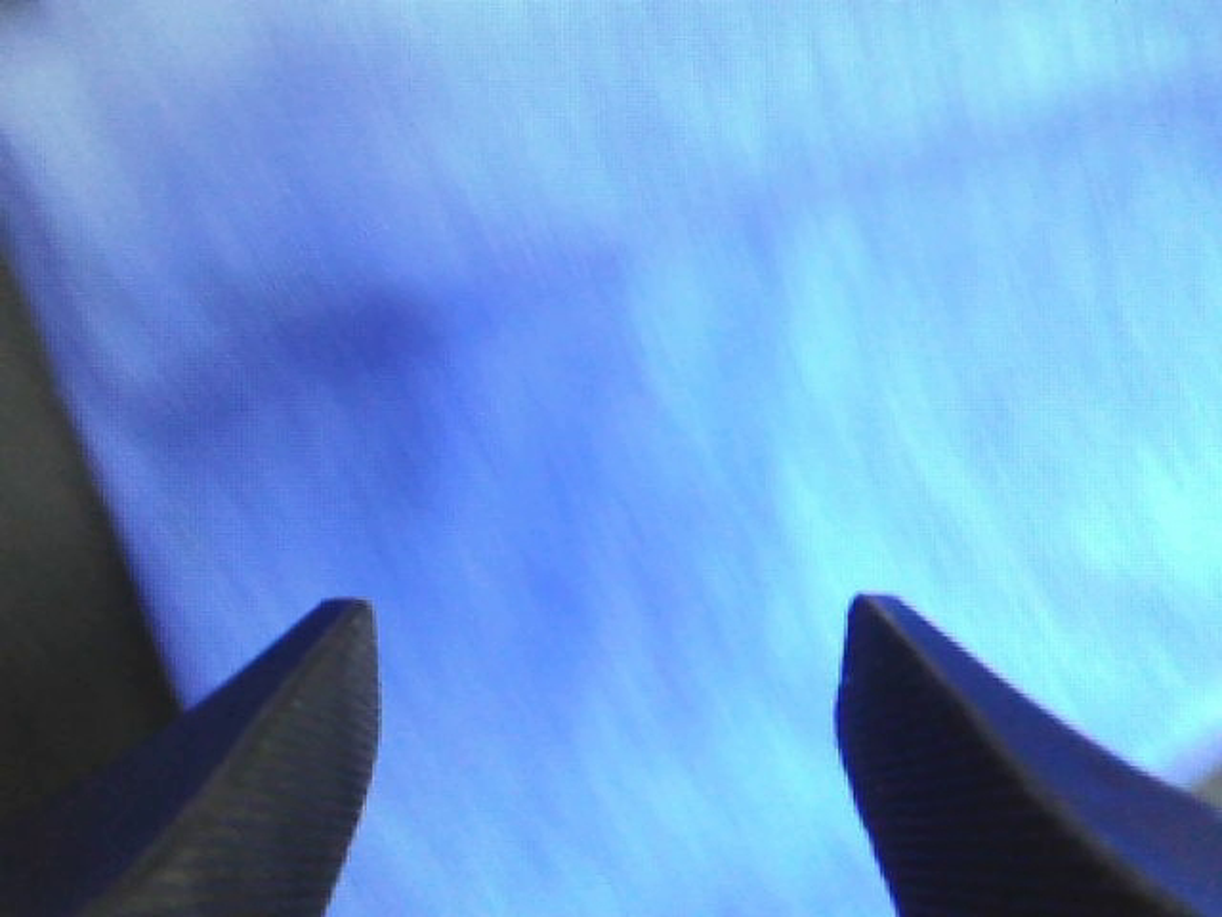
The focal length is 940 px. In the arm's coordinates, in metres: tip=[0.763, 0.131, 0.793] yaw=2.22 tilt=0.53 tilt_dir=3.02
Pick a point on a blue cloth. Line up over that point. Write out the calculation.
Blue cloth: at (604, 339)
Where the gripper would land: (477, 584)
Gap right in the picture: about 0.025 m
Gap up in the picture: about 0.048 m
Picture right, in the arm's axes = (cos(yaw), sin(yaw)) = (cos(2.22), sin(2.22)) = (-0.605, 0.797)
Picture up, in the arm's axes = (-sin(yaw), cos(yaw)) = (-0.797, -0.605)
Move = gap right * picture right + gap up * picture up = 0.025 * (-0.605, 0.797) + 0.048 * (-0.797, -0.605) = (-0.053, -0.009) m
Goal = tip + move = (0.763, 0.131) + (-0.053, -0.009) = (0.710, 0.122) m
Length of the move = sqrt((-0.053)^2 + (-0.009)^2) = 0.054 m
Lined up to begin with (within 0.02 m)? 0.054 >= 0.02, so no
